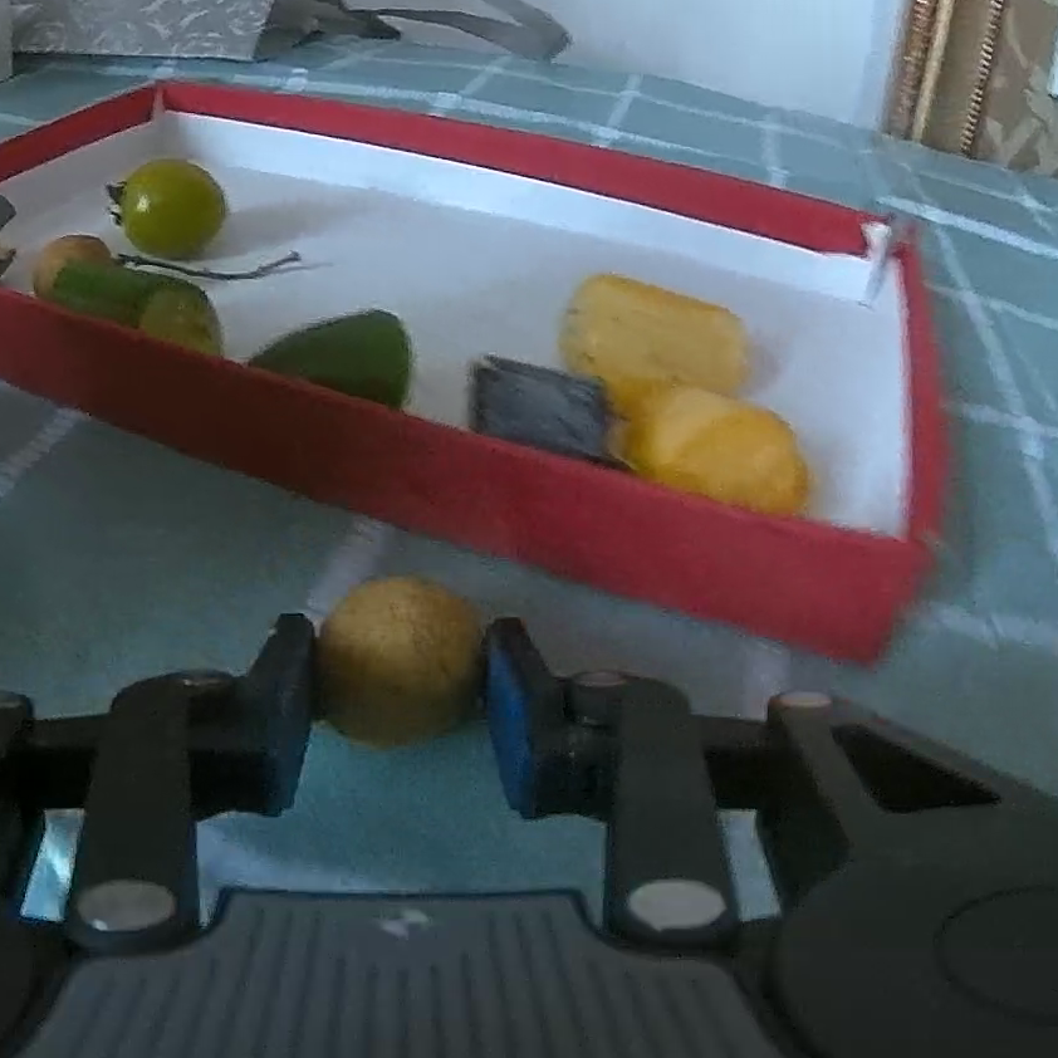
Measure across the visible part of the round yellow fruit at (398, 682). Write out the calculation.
True size ≈ 2.5 cm
Edge pixels: (398, 577), (398, 744)
Size in the image = 744 - 577 = 167 px
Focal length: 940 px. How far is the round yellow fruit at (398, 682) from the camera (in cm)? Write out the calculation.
Distance = focal length * true size / size in the image = 940 * 2.5 / 167 = 14.1 cm
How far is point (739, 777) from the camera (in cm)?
8.7
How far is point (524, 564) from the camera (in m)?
0.20
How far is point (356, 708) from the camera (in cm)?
13.0
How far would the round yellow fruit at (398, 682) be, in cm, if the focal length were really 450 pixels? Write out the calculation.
Distance = focal length * true size / size in the image = 450 * 2.5 / 167 = 6.7 cm
